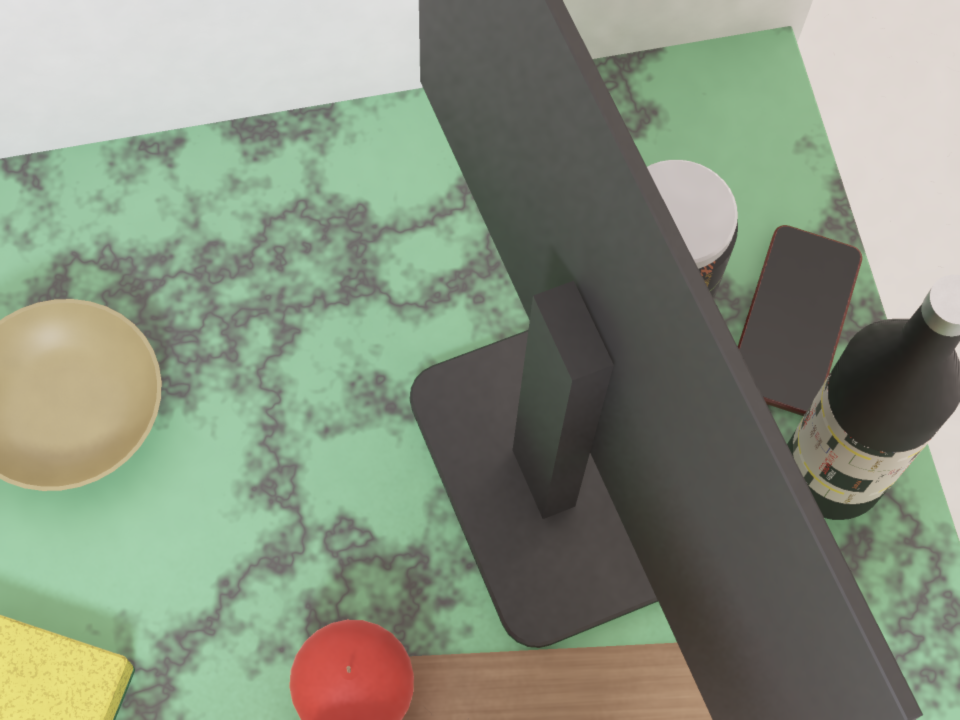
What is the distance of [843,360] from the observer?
1010mm

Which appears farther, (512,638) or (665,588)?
(512,638)

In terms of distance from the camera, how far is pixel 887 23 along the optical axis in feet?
7.835

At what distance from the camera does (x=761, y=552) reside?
0.770 metres

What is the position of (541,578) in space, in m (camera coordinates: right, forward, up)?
(0.043, 1.137, -0.151)

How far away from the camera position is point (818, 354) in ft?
3.958

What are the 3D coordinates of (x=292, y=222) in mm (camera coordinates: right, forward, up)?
(-142, 1245, 104)

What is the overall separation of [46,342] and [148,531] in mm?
161

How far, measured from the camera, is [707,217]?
112.3 centimetres

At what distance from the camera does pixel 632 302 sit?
2.722 feet

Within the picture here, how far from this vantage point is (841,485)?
1.102 meters

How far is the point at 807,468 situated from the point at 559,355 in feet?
0.940

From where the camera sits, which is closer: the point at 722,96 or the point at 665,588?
the point at 665,588

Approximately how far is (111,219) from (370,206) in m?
0.196

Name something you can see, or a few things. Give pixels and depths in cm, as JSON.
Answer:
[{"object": "monitor", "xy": [623, 402], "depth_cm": 92.2}, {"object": "phone", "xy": [798, 315], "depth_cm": 121.8}]

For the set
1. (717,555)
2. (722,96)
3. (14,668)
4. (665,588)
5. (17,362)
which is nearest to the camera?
(717,555)

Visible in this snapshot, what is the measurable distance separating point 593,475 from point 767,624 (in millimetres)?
370

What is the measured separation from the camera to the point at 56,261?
1228 mm
